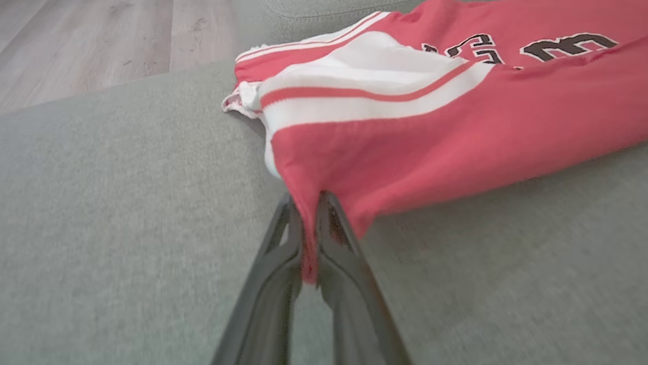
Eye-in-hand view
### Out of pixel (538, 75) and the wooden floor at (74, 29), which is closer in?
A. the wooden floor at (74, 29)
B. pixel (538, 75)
B.

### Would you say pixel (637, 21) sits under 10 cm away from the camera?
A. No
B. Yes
A.

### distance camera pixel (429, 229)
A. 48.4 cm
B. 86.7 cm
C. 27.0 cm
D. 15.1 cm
D.

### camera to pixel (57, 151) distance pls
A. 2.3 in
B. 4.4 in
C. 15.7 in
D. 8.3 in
D.

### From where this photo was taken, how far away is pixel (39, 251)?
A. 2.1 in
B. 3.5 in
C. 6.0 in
C.

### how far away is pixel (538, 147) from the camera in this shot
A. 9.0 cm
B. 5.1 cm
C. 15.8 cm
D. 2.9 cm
C.

